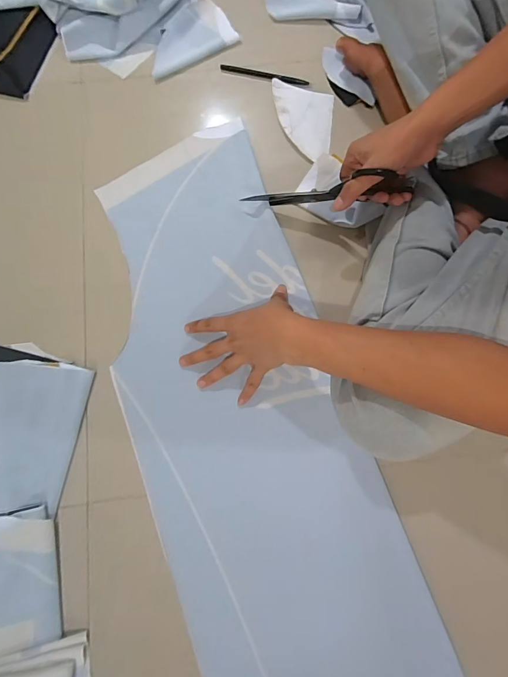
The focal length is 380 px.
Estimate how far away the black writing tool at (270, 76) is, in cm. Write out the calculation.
Edges: (220, 67), (309, 84)
True span parallel to the image plane ≈ 13.8 cm
Span in pixels = √((309 - 220)² + (84 - 67)²) = 91 px
Depth = focal length × true span / span in pixels = 380 × 13.8 / 91 = 57.6 cm
